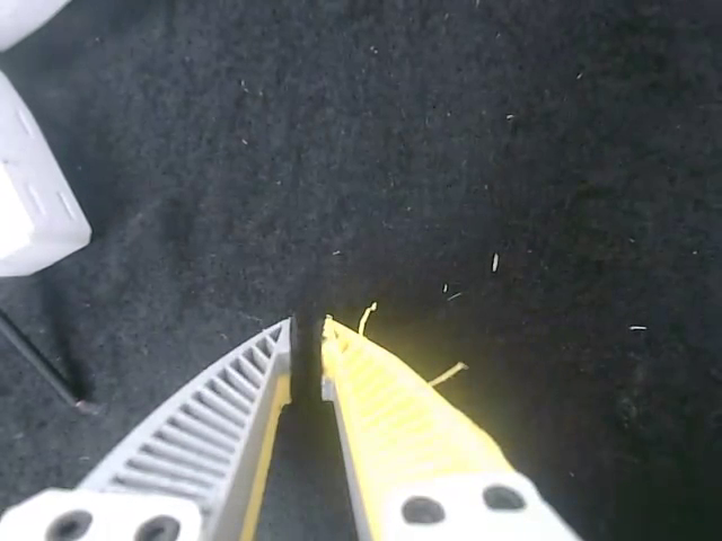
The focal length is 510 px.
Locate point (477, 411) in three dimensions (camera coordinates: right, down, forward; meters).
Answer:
(0.031, 0.036, 0.125)

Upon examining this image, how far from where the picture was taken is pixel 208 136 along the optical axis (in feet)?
0.424

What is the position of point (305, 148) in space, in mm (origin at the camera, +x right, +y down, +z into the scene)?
(-11, -29, 129)

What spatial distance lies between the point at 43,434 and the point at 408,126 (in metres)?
0.120

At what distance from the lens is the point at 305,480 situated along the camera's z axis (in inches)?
4.98

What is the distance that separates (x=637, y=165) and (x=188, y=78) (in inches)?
4.46

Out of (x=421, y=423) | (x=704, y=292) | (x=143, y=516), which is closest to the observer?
(x=143, y=516)

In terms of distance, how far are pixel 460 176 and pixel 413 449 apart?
7.2 cm

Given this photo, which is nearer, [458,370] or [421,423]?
[421,423]

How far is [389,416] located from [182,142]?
86mm

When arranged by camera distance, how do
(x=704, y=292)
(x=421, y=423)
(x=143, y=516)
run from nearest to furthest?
1. (x=143, y=516)
2. (x=421, y=423)
3. (x=704, y=292)

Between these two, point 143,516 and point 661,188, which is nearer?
point 143,516

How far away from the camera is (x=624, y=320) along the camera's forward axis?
0.125 m

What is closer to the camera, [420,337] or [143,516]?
[143,516]

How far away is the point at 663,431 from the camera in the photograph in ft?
0.403

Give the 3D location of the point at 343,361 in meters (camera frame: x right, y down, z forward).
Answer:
(-0.001, 0.020, 0.106)

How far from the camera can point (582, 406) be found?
12.4 cm

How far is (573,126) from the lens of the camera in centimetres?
12.7

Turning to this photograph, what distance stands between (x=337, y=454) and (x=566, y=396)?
0.188 ft

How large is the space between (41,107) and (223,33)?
1.98 inches

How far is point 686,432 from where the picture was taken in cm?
12.2

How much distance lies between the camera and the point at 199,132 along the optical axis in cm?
12.9

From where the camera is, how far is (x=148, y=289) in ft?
0.423
